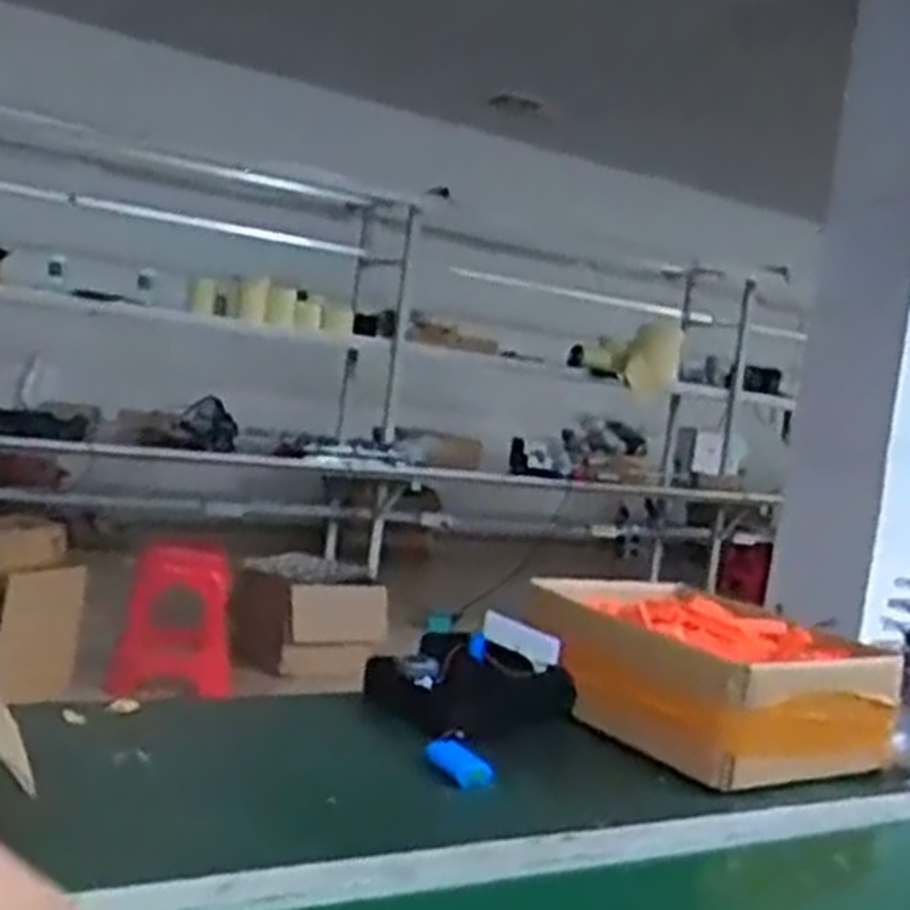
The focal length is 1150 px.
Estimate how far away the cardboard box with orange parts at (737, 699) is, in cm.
131.8
